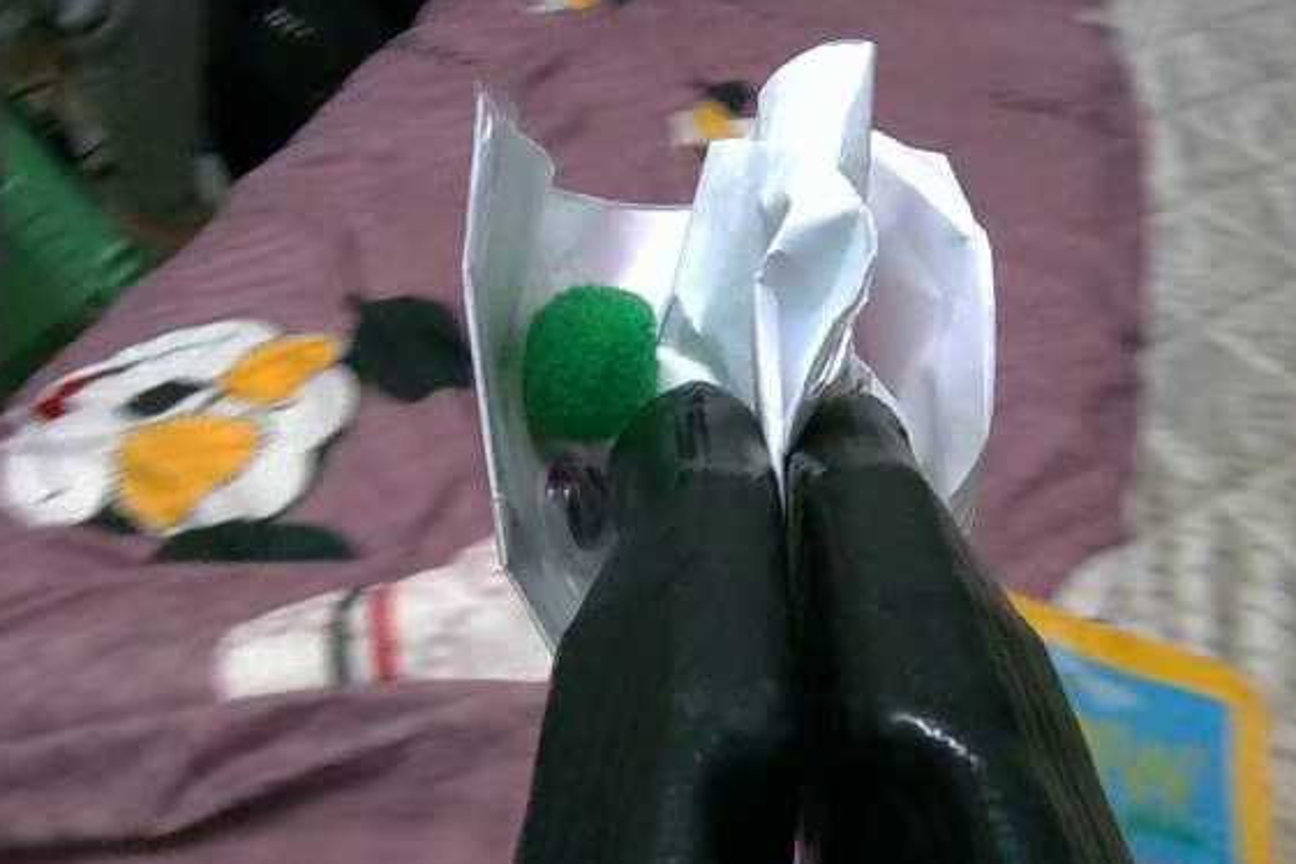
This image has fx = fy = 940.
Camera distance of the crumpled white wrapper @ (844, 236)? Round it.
9 centimeters.
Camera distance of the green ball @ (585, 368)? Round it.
10 centimeters.
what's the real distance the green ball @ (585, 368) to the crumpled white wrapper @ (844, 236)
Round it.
3 centimeters.
